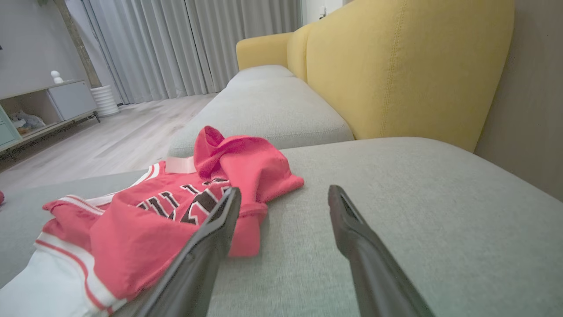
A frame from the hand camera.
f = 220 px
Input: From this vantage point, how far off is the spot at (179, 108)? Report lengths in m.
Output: I'd estimate 2.655 metres.
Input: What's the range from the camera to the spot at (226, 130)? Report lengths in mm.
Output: 623 millimetres or so.
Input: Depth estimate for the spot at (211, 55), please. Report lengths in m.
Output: Its depth is about 3.188 metres.
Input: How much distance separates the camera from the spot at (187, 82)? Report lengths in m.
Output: Its depth is about 3.337 metres.
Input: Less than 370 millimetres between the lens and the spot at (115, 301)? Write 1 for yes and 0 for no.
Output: 1
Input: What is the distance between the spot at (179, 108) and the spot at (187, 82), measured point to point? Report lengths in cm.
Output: About 94.6 centimetres, straight-line.
